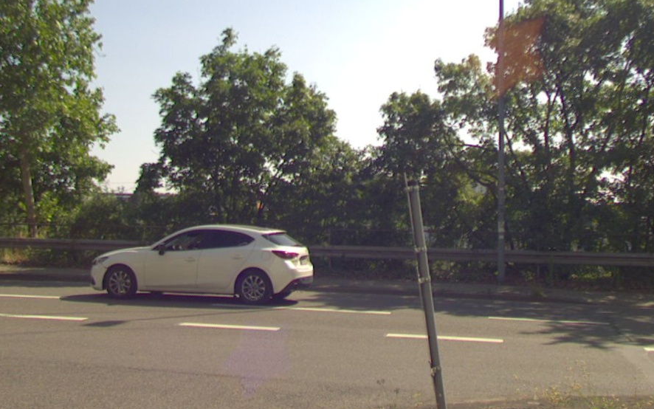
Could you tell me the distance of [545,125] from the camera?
23.0 metres

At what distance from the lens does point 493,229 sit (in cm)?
2099

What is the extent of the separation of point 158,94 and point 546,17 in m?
11.3

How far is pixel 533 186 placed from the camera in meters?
18.9

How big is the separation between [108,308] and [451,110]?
12.3 m

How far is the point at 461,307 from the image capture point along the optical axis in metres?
14.3

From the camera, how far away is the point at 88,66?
2492cm

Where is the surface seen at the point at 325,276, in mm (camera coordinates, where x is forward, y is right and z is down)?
(12907, -37, 1219)

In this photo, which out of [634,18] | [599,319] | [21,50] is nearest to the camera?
[599,319]

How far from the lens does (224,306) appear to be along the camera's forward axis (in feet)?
43.5

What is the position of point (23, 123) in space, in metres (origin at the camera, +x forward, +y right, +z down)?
(21.75, -9.15, -2.37)

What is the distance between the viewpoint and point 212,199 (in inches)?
882

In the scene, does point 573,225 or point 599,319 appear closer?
point 599,319

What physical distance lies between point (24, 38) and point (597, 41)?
56.0ft

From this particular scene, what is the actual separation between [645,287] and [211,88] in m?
12.9

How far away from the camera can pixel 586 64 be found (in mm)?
17927

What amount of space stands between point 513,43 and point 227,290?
33.6 feet

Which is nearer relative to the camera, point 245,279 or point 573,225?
point 245,279

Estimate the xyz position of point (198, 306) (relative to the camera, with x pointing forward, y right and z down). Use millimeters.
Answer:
(13192, -2334, 1768)

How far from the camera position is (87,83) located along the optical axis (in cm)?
2383

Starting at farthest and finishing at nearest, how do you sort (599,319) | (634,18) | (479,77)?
(479,77) → (634,18) → (599,319)

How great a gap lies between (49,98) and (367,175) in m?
11.3

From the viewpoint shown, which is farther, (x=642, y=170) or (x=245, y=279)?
(x=642, y=170)
